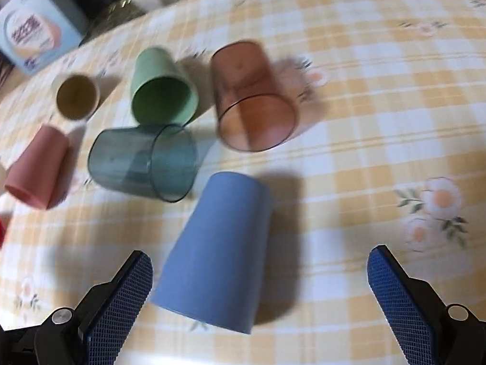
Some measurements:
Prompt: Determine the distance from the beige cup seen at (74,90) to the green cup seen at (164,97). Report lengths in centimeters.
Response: 16.7 cm

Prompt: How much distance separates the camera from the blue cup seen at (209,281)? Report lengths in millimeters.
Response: 168 mm

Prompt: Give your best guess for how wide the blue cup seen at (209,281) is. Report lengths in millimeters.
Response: 60 mm

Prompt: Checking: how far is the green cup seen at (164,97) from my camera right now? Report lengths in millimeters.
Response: 334 mm

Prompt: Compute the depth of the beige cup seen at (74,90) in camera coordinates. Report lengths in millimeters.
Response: 367 mm

